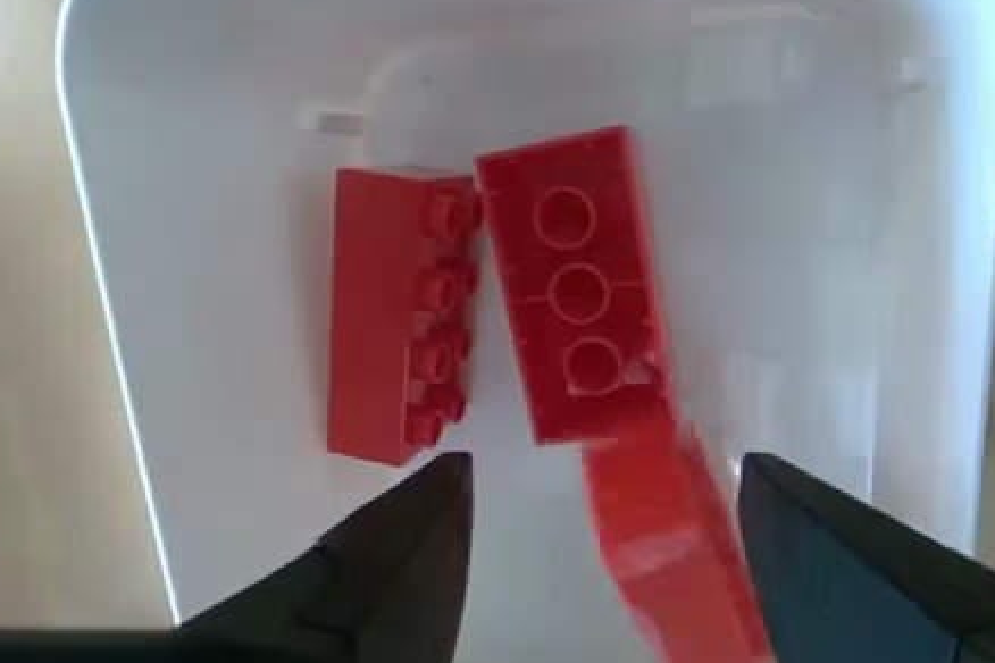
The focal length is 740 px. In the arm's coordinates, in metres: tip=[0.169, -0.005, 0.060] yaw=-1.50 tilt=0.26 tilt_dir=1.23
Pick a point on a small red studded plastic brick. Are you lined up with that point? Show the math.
Small red studded plastic brick: at (659, 507)
Going straight down, the gripper lands at: (655, 394)
Error right in the image ~ 0.002 m
Error up in the image ~ -0.023 m
Image right, in the arm's axes = (cos(yaw), sin(yaw)) = (cos(-1.50), sin(-1.50)) = (0.071, -0.997)
Image up, in the arm's axes = (-sin(yaw), cos(yaw)) = (0.997, 0.071)
Move = error right * image right + error up * image up = 0.002 * (0.071, -0.997) + (-0.023) * (0.997, 0.071) = (-0.023, -0.004) m
New position = tip + move = (0.169, -0.005) + (-0.023, -0.004) = (0.146, -0.009) m
Length of the move = sqrt((-0.023)**2 + (-0.004)**2) = 0.023 m
Lined up (within 0.02 m)? 0.023 >= 0.02, so no
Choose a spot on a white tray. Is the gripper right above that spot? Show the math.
White tray: at (830, 80)
Going straight down, the gripper lands at: (655, 394)
Error right in the image ~ 0.034 m
Error up in the image ~ 0.066 m
Image right, in the arm's axes = (cos(yaw), sin(yaw)) = (cos(-1.50), sin(-1.50)) = (0.071, -0.997)
Image up, in the arm's axes = (-sin(yaw), cos(yaw)) = (0.997, 0.071)
Move = error right * image right + error up * image up = 0.034 * (0.071, -0.997) + 0.066 * (0.997, 0.071) = (0.068, -0.029) m
New position = tip + move = (0.169, -0.005) + (0.068, -0.029) = (0.237, -0.034) m
Length of the move = sqrt(0.068**2 + (-0.029)**2) = 0.074 m
Lined up (within 0.02 m)? 0.074 >= 0.02, so no
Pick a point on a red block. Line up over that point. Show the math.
Red block: at (405, 210)
Going straight down, the gripper lands at: (655, 394)
Error right in the image ~ -0.052 m
Error up in the image ~ 0.039 m
Image right, in the arm's axes = (cos(yaw), sin(yaw)) = (cos(-1.50), sin(-1.50)) = (0.071, -0.997)
Image up, in the arm's axes = (-sin(yaw), cos(yaw)) = (0.997, 0.071)
Move = error right * image right + error up * image up = -0.052 * (0.071, -0.997) + 0.039 * (0.997, 0.071) = (0.035, 0.055) m
New position = tip + move = (0.169, -0.005) + (0.035, 0.055) = (0.204, 0.050) m
Length of the move = sqrt(0.035**2 + 0.055**2) = 0.065 m
Lined up before the move (within 0.02 m)? 0.065 >= 0.02, so no
